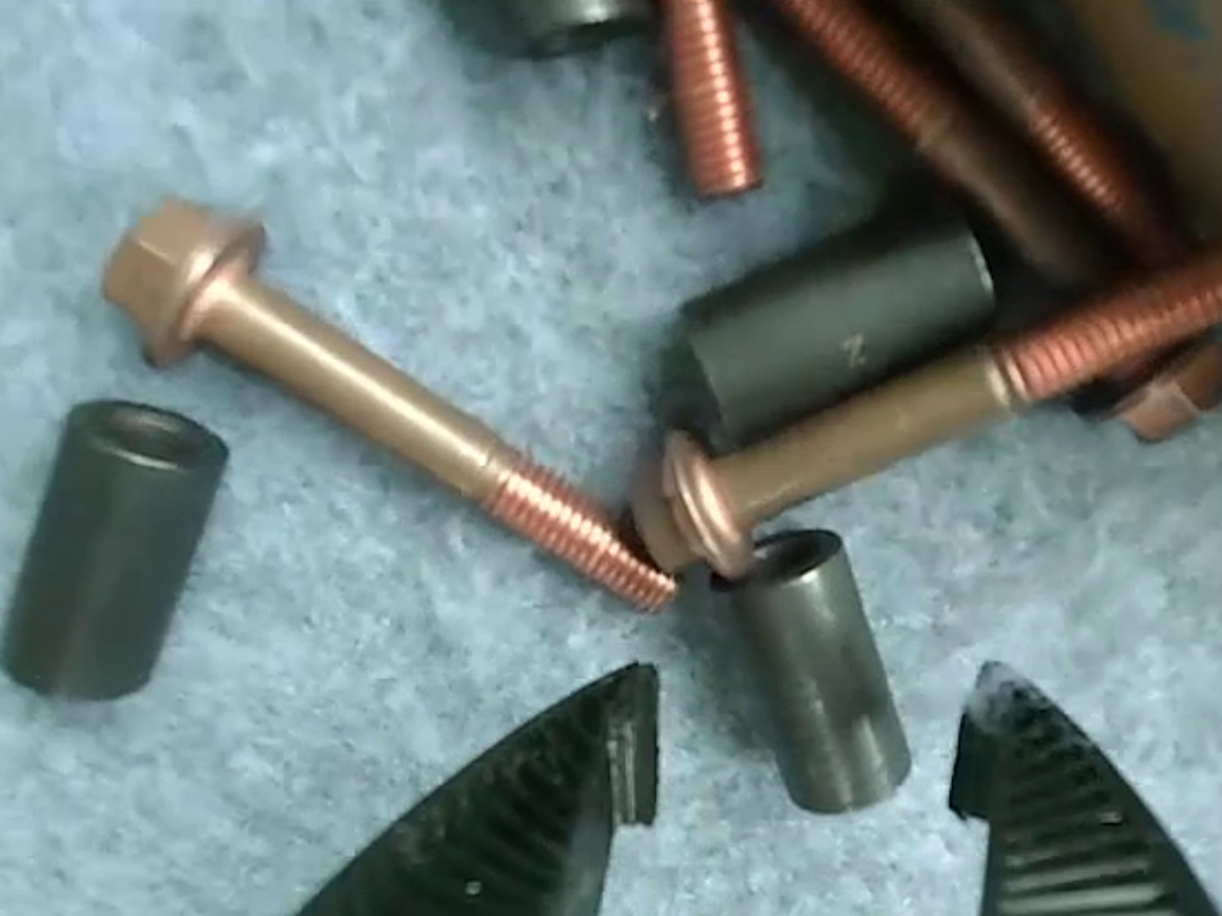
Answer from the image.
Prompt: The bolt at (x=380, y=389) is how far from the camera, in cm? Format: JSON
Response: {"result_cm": 12.0}

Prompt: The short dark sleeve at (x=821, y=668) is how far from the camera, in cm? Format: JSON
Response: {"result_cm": 12.3}

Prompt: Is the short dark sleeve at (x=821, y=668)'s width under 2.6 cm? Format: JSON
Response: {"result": true}

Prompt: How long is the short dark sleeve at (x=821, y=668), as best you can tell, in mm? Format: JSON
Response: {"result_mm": 36}

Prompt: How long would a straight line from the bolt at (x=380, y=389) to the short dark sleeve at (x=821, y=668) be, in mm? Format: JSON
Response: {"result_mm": 63}

